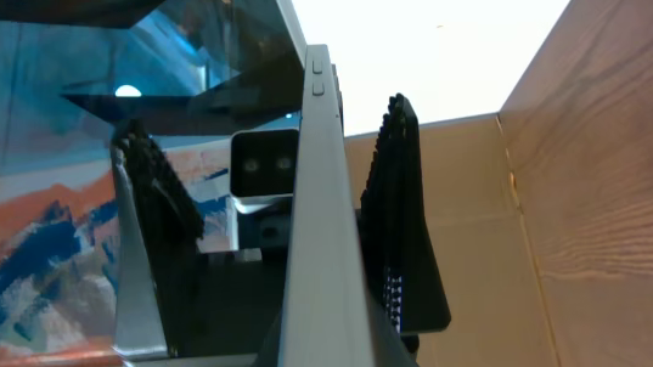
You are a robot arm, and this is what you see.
Q1. In this image, which is closer: the point at [632, 202] or the point at [466, 122]?
A1. the point at [632, 202]

Q2. Would you say the point at [91, 169] sits under 200 centimetres away from the camera? True or false?
A2. true

Q3. For the point at [32, 62] and the point at [319, 20], whose distance to the camera is larger?
A3. the point at [32, 62]

Q4. depth of the point at [201, 199]
A4. 92.6 centimetres

Q5. Please tell me the depth of the point at [456, 209] as seen from the camera.
A5. 83.4 centimetres

